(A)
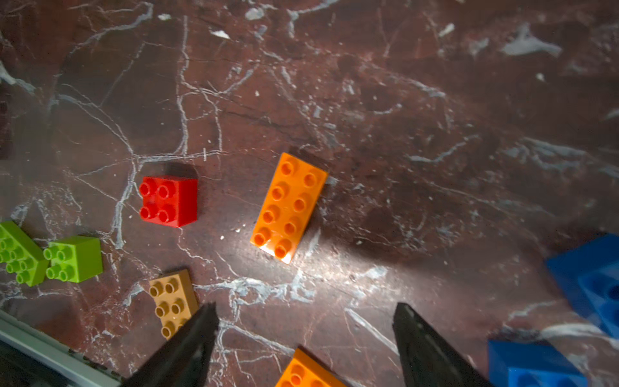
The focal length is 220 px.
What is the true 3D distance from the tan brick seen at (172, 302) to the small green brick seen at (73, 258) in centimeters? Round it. My estimate is 10 cm.
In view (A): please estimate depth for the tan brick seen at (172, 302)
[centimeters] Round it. It's about 18 cm away.
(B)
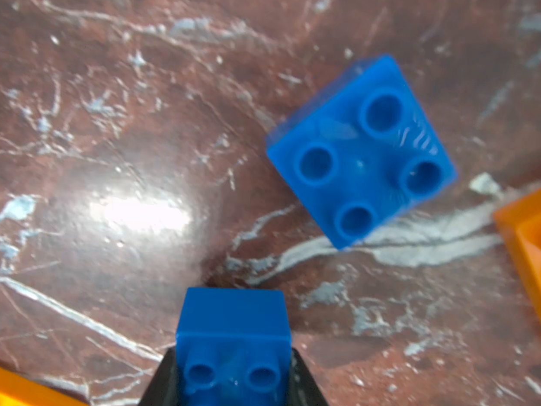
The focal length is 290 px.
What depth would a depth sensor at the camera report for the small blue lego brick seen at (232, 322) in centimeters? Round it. The camera is 8 cm from the small blue lego brick seen at (232, 322).
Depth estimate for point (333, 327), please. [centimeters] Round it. Roughly 11 cm from the viewpoint.
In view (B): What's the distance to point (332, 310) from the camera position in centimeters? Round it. 11 cm from the camera.
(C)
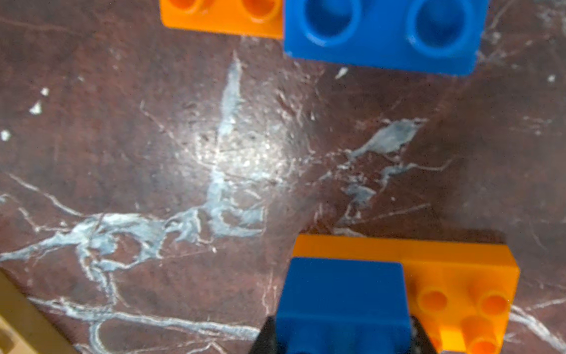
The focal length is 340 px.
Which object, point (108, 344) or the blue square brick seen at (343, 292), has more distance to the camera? The more distant is point (108, 344).
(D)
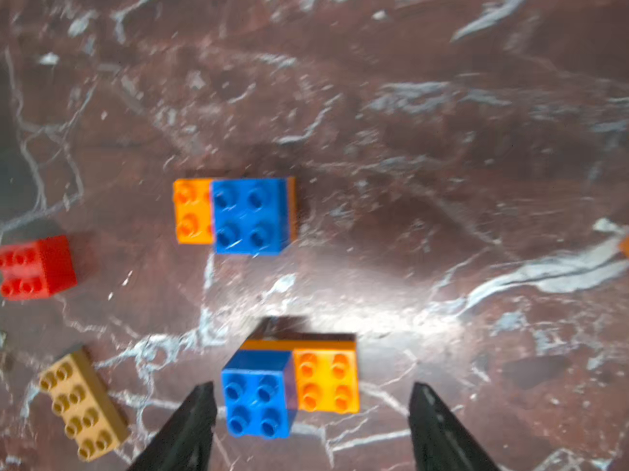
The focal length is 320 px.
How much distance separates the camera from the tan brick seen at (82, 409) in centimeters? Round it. Estimated at 21 cm.
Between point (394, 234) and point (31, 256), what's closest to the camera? I'd say point (394, 234).
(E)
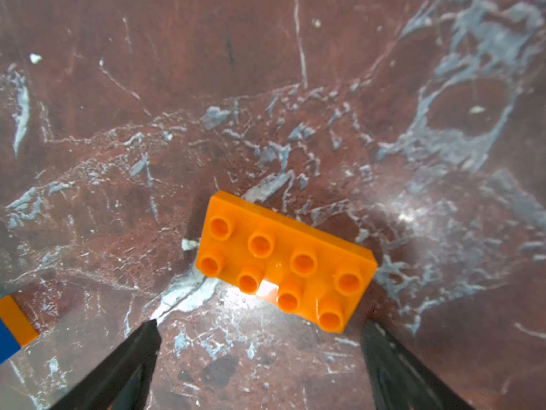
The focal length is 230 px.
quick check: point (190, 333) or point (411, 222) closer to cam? Pretty sure it's point (411, 222).
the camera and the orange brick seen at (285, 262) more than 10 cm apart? No
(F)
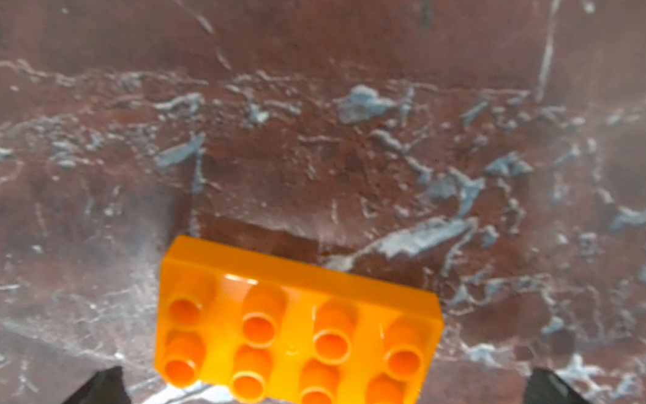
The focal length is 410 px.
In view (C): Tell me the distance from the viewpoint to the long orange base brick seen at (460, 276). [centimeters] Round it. About 9 cm from the camera.
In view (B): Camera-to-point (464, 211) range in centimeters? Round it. It's 10 cm away.
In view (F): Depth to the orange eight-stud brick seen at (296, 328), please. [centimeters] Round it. That's 10 cm.
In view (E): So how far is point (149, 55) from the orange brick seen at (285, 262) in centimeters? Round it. Best guess: 9 cm.
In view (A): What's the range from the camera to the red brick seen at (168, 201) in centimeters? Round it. The depth is 16 cm.
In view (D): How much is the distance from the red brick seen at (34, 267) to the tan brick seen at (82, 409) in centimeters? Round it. Somewhere around 9 cm.
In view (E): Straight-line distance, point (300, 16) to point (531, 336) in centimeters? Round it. I get 13 cm.
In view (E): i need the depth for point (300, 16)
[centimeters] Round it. Looks like 7 cm.
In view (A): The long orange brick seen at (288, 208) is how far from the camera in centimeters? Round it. It's roughly 14 cm from the lens.
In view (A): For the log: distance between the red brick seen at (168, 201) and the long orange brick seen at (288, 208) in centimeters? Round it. Best guess: 9 cm.
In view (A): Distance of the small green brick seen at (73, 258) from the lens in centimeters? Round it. That's 19 cm.
